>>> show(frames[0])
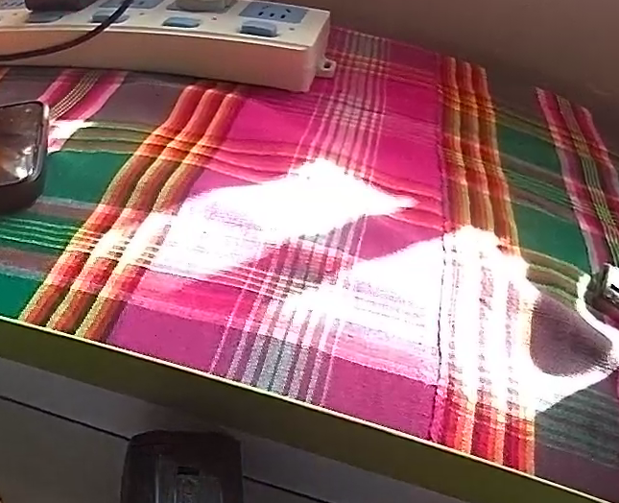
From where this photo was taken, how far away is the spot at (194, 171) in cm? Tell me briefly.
Estimated at 22.9 cm.

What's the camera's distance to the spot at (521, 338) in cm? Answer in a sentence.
It's roughly 19.0 cm from the lens.

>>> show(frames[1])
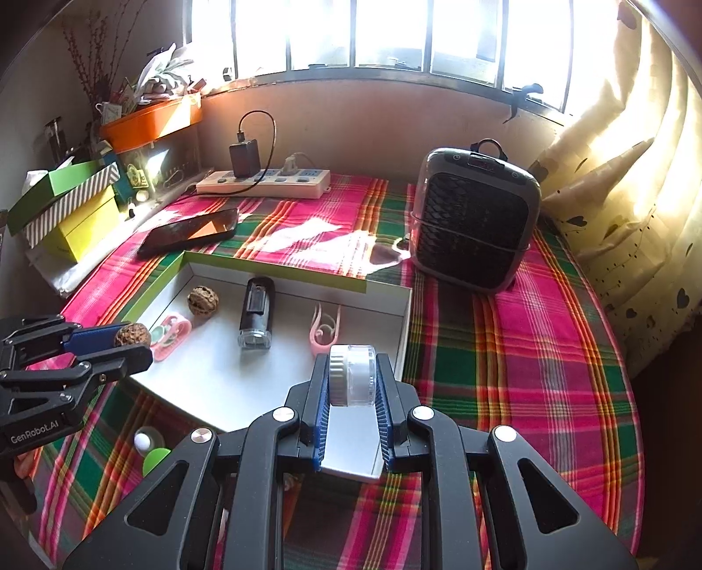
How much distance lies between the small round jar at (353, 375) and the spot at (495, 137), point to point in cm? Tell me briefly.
approx 49.8 cm

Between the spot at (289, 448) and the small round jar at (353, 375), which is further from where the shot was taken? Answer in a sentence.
It would be the small round jar at (353, 375).

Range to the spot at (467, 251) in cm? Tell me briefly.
23.0 cm.

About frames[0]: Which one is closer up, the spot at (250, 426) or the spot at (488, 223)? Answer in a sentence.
The spot at (250, 426) is nearer.

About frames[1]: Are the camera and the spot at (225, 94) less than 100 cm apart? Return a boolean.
true

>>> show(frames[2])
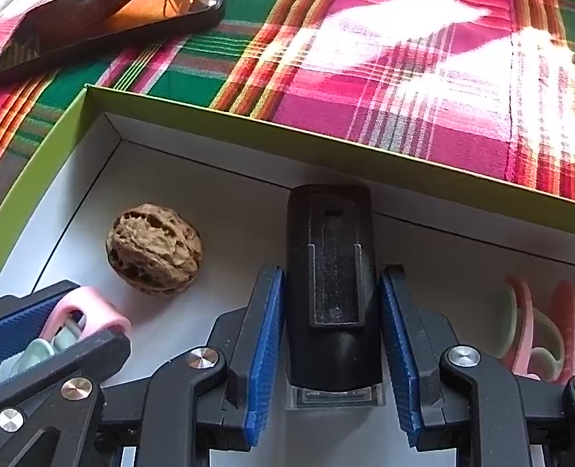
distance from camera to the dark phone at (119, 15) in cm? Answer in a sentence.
That's 20.4 cm.

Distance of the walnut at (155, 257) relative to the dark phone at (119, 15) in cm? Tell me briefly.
Roughly 16.5 cm in a straight line.

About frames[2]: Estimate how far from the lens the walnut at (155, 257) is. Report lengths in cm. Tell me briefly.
Looks like 12.0 cm.

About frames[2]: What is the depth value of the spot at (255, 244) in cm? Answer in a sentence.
I'd estimate 14.3 cm.

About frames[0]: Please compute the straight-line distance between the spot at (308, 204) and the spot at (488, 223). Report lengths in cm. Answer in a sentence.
I get 7.5 cm.

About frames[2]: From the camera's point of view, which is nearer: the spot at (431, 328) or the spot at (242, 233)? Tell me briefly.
The spot at (431, 328), it seems.

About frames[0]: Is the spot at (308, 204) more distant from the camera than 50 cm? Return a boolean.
false

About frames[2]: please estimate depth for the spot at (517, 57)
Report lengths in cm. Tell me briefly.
Looks like 16.5 cm.

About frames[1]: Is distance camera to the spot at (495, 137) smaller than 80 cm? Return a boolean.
true

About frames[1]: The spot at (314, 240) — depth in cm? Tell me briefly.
About 32.0 cm.

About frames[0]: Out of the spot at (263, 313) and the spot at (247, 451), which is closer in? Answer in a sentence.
The closer one is the spot at (247, 451).

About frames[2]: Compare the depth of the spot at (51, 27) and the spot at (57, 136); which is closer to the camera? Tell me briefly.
The spot at (57, 136), by the look of it.

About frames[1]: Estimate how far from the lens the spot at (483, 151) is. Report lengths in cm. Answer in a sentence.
I'd estimate 40.5 cm.

